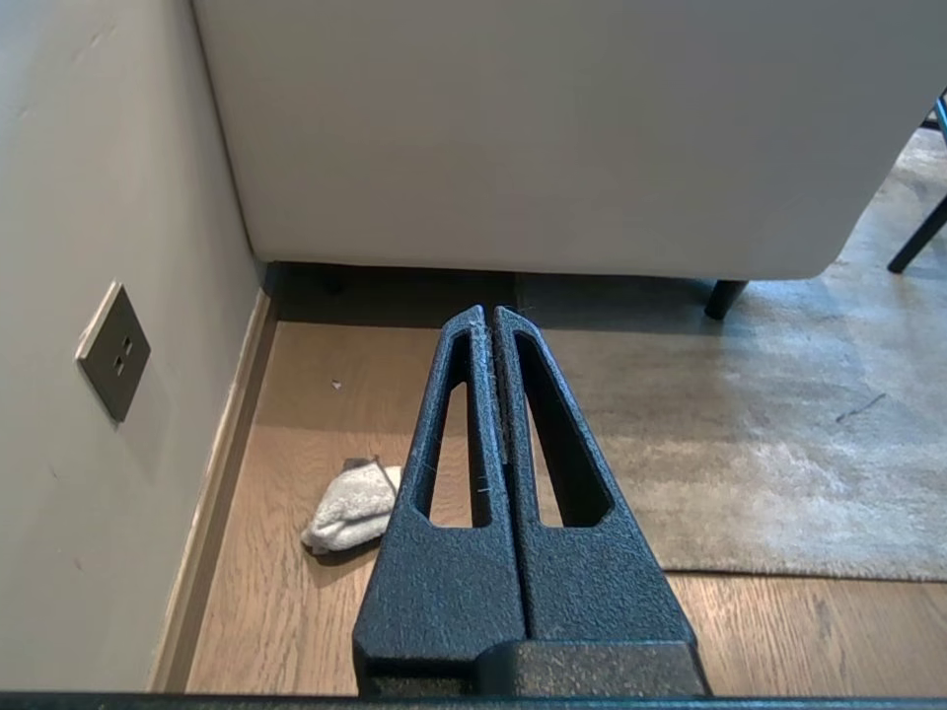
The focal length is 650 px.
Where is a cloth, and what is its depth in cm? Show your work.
Position in the image: (349, 508)
Opposite edges: (331, 552), (381, 465)
Apparent size = √((381 − 331)² + (552 − 465)²) = 100 px
Actual size ≈ 12.2 cm
Distance from the camera = focal length × actual size / apparent size = 650 × 12.2 / 100 = 79.3 cm
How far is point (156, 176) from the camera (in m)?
0.595
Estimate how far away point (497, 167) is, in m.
0.797
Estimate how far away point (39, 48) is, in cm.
41.3
